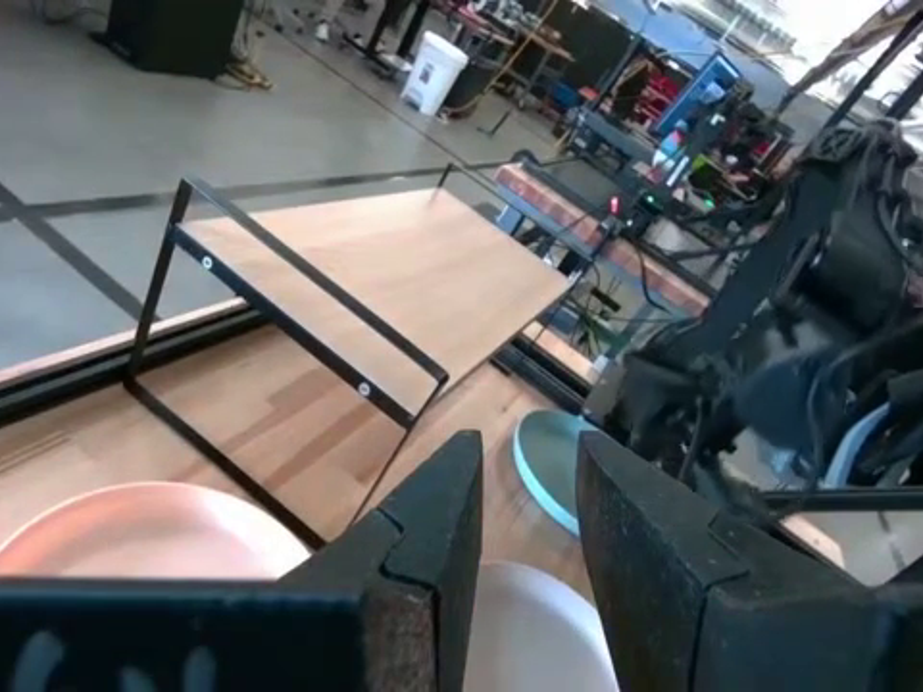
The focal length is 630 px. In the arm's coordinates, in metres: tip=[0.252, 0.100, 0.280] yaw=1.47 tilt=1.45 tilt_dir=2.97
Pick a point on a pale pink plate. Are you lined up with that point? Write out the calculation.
Pale pink plate: pixel (137, 529)
Spot straight below the gripper: below the image
Offset right in the image ≈ -0.097 m
Offset up in the image ≈ 0.196 m
Image right, in the arm's axes = (cos(yaw), sin(yaw)) = (cos(1.47), sin(1.47)) = (0.101, 0.995)
Image up, in the arm's axes = (-sin(yaw), cos(yaw)) = (-0.995, 0.101)
Move = offset right * image right + offset up * image up = -0.097 * (0.101, 0.995) + 0.196 * (-0.995, 0.101) = (-0.205, -0.077) m
Goal = tip + move = (0.252, 0.100) + (-0.205, -0.077) = (0.047, 0.023) m
Distance to move = sqrt((-0.205)^2 + (-0.077)^2) = 0.219 m
Lined up (within 0.02 m)? 0.219 >= 0.02, so no
